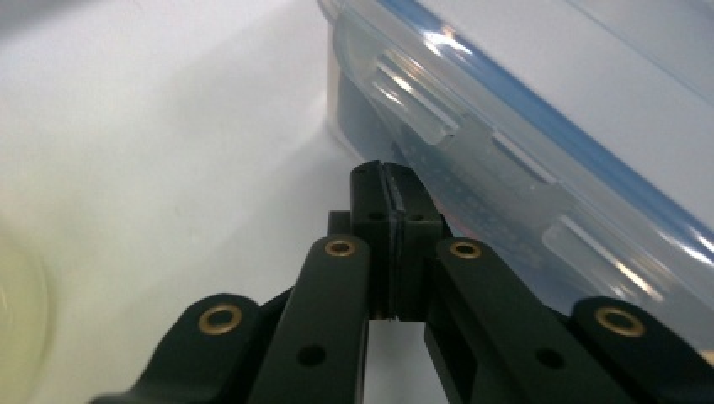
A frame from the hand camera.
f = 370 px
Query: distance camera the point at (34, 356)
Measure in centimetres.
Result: 9.7 cm
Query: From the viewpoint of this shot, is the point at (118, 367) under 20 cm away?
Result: Yep
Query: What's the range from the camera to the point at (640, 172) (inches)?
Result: 5.6 in
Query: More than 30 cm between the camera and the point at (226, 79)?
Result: Nope
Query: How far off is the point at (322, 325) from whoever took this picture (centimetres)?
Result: 5.7 cm
